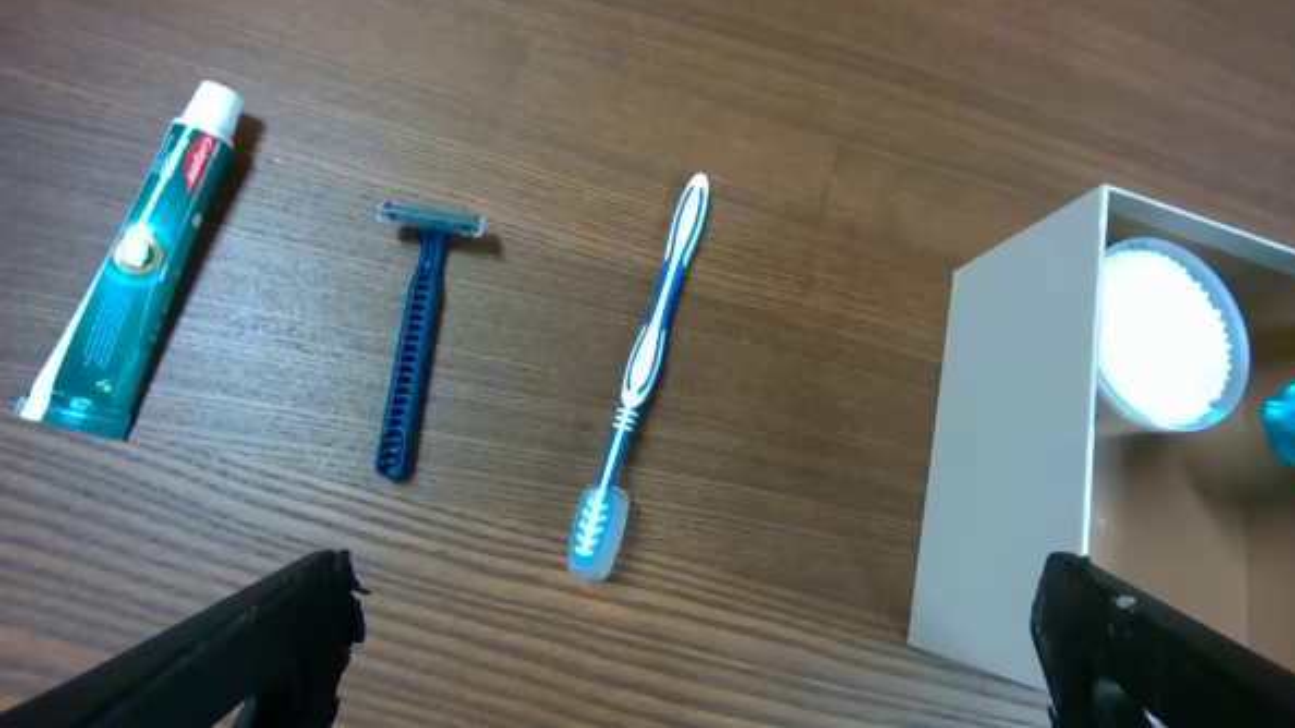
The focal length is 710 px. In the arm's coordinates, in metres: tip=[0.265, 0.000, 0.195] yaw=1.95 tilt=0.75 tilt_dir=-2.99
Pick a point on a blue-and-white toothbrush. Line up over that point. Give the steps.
Blue-and-white toothbrush: pixel (598, 528)
Where the gripper would land: (592, 550)
Offset right in the image ≈ 0.002 m
Offset up in the image ≈ 0.008 m
Image right, in the arm's axes = (cos(yaw), sin(yaw)) = (cos(1.95), sin(1.95)) = (-0.370, 0.929)
Image up, in the arm's axes = (-sin(yaw), cos(yaw)) = (-0.929, -0.370)
Move = offset right * image right + offset up * image up = 0.002 * (-0.370, 0.929) + 0.008 * (-0.929, -0.370) = (-0.008, -0.001) m
Target = tip + move = (0.265, 0.000) + (-0.008, -0.001) = (0.257, -0.001) m
Length of the move = sqrt((-0.008)^2 + (-0.001)^2) = 0.008 m
Lined up before the move (within 0.02 m)? 0.008 < 0.02, so yes
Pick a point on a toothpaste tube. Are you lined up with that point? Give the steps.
Toothpaste tube: pixel (83, 393)
Where the gripper would land: (592, 550)
Offset right in the image ≈ -0.189 m
Offset up in the image ≈ 0.054 m
Image right, in the arm's axes = (cos(yaw), sin(yaw)) = (cos(1.95), sin(1.95)) = (-0.370, 0.929)
Image up, in the arm's axes = (-sin(yaw), cos(yaw)) = (-0.929, -0.370)
Move = offset right * image right + offset up * image up = -0.189 * (-0.370, 0.929) + 0.054 * (-0.929, -0.370) = (0.020, -0.196) m
Target = tip + move = (0.265, 0.000) + (0.020, -0.196) = (0.285, -0.196) m
Length of the move = sqrt(0.020^2 + (-0.196)^2) = 0.197 m
Lined up (within 0.02 m)? 0.197 >= 0.02, so no
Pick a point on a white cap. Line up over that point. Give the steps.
White cap: pixel (214, 105)
Where the gripper would land: (592, 550)
Offset right in the image ≈ -0.161 m
Offset up in the image ≈ 0.171 m
Image right, in the arm's axes = (cos(yaw), sin(yaw)) = (cos(1.95), sin(1.95)) = (-0.370, 0.929)
Image up, in the arm's axes = (-sin(yaw), cos(yaw)) = (-0.929, -0.370)
Move = offset right * image right + offset up * image up = -0.161 * (-0.370, 0.929) + 0.171 * (-0.929, -0.370) = (-0.099, -0.213) m
Target = tip + move = (0.265, 0.000) + (-0.099, -0.213) = (0.166, -0.213) m
Length of the move = sqrt((-0.099)^2 + (-0.213)^2) = 0.235 m
Lined up before the move (within 0.02 m)? 0.235 >= 0.02, so no
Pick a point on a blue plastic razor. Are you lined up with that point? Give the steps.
Blue plastic razor: pixel (439, 225)
Where the gripper would land: (592, 550)
Offset right in the image ≈ -0.070 m
Offset up in the image ≈ 0.130 m
Image right, in the arm's axes = (cos(yaw), sin(yaw)) = (cos(1.95), sin(1.95)) = (-0.370, 0.929)
Image up, in the arm's axes = (-sin(yaw), cos(yaw)) = (-0.929, -0.370)
Move = offset right * image right + offset up * image up = -0.070 * (-0.370, 0.929) + 0.130 * (-0.929, -0.370) = (-0.095, -0.113) m
Target = tip + move = (0.265, 0.000) + (-0.095, -0.113) = (0.170, -0.113) m
Length of the move = sqrt((-0.095)^2 + (-0.113)^2) = 0.148 m
Lined up (within 0.02 m)? 0.148 >= 0.02, so no
